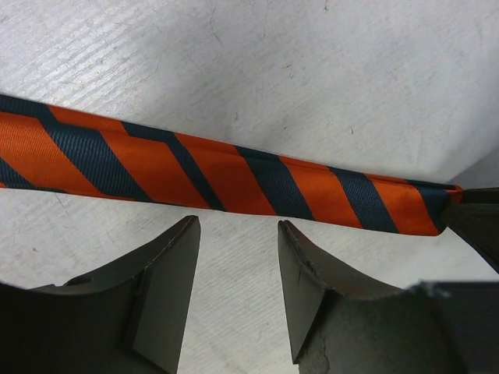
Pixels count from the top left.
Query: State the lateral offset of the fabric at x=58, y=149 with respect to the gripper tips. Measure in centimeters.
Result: left 8.4
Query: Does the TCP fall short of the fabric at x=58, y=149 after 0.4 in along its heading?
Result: Yep
